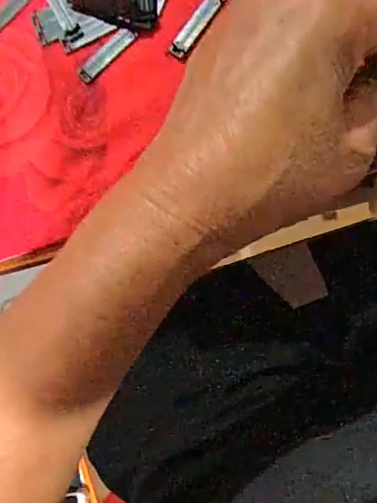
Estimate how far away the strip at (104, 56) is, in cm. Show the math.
Opposite edges: (81, 79), (130, 31)
Actual size ≈ 4.3 cm
Size in pixels = sqrt((130 - 81)^2 + (79 - 31)^2) = 69 px
Focal length ≈ 490 px
Distance = focal length * actual size / size in pixels = 490 * 4.3 / 69 = 30.5 cm
